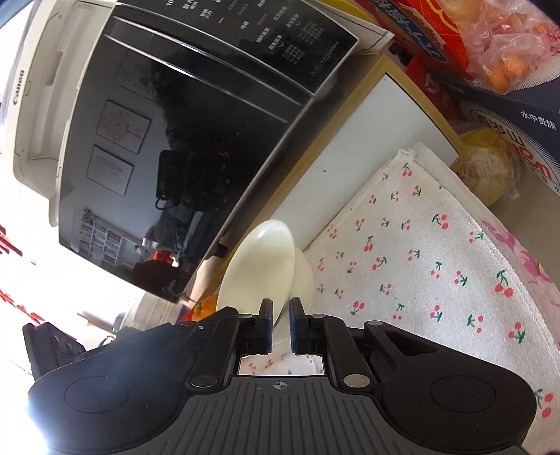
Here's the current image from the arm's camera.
What's the camera depth reading for the point at (139, 164)? No need to be exact.
26 cm
Kindly provide the distance between the point at (463, 307) and the point at (139, 164). No need to be exact.
34 cm
Distance of the point at (384, 154) from the lens? No need to be exact.
30 cm
How far away does the point at (139, 160) sit from the point where this was shot? No need to be exact.
26 cm
Guess how far the point at (195, 245) is from the lens. No need to be exact.
34 cm
Give the 3D distance separating the point at (436, 271) and the point at (195, 245). No need to be exact.
28 cm
